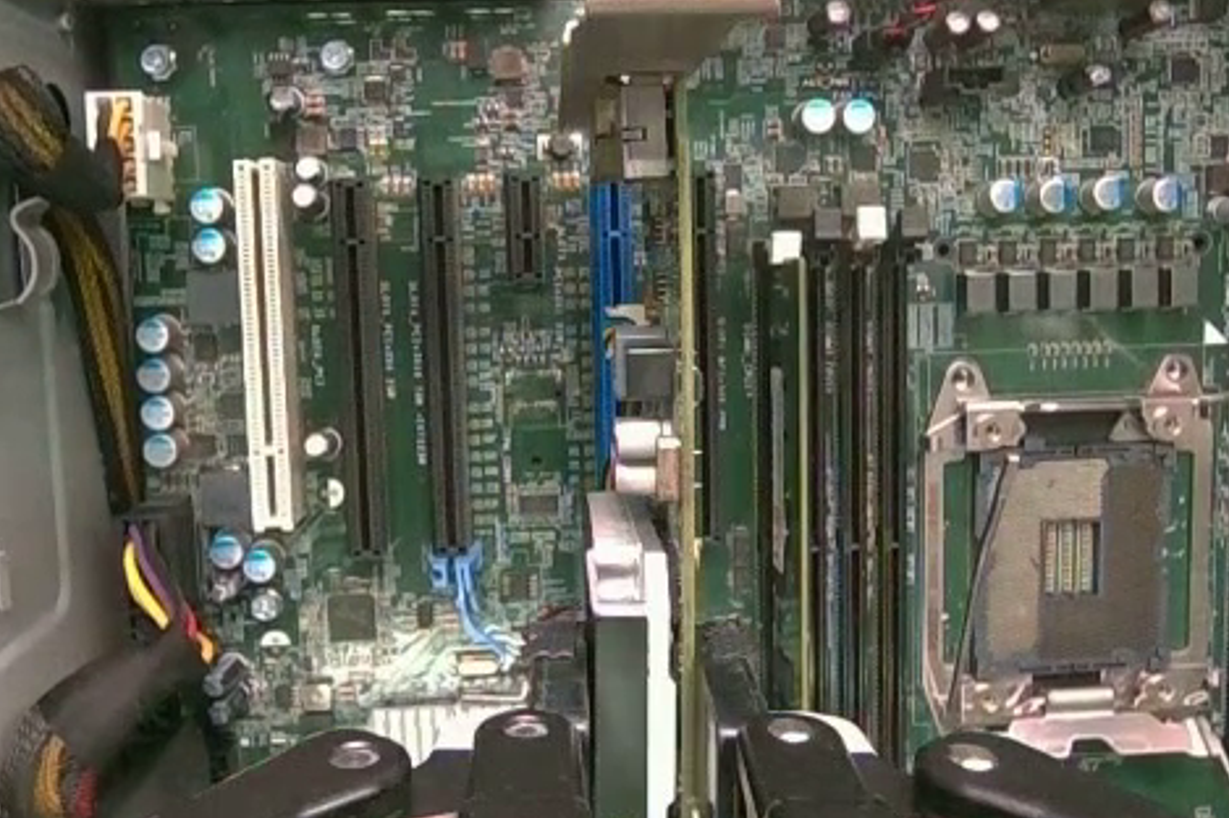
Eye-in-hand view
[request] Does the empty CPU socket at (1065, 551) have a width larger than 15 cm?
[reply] no
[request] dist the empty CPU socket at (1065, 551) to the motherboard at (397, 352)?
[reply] 17.6 cm
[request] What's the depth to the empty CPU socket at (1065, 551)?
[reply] 26.2 cm
